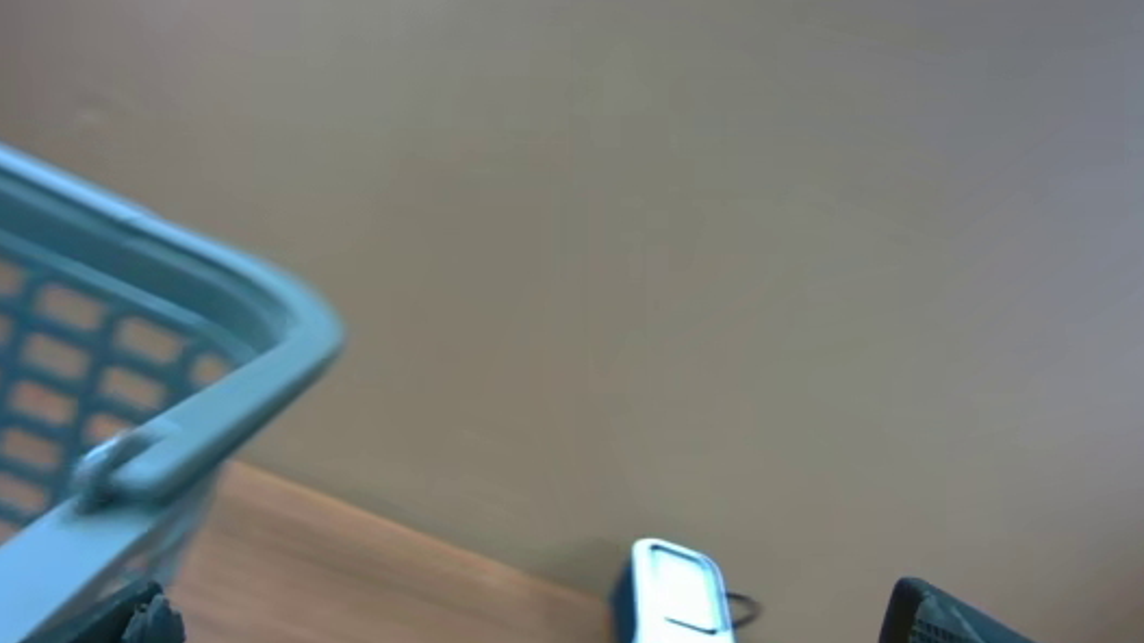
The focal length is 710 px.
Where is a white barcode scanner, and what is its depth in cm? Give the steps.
Location: (671, 618)
Edges: (613, 629), (729, 617)
Size in the image = √((729 - 613)² + (629 - 617)²) = 117 px
Physical size ≈ 10.5 cm
Depth = focal length · physical size / size in the image = 710 · 10.5 / 117 = 63.7 cm
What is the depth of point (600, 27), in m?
0.559
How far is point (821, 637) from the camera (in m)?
0.744
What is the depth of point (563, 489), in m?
0.691
